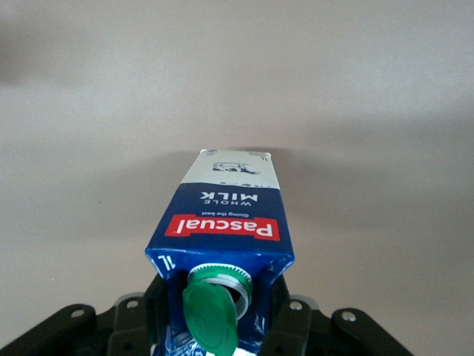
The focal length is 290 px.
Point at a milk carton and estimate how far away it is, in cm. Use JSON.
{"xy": [219, 248], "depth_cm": 13.0}
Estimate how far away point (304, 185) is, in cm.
40.5
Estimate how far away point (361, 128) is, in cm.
38.6
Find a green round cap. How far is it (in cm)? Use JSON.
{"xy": [209, 309], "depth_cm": 12.0}
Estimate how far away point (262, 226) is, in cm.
15.2
